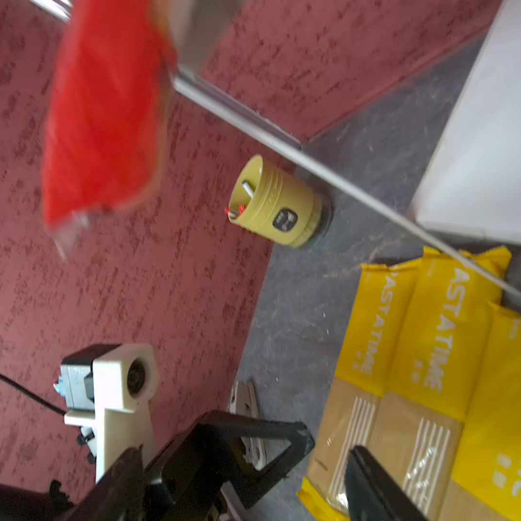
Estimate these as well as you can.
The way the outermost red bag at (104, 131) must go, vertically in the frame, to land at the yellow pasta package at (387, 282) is down.
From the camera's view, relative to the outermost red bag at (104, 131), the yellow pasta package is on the right.
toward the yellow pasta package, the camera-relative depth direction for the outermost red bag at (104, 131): farther
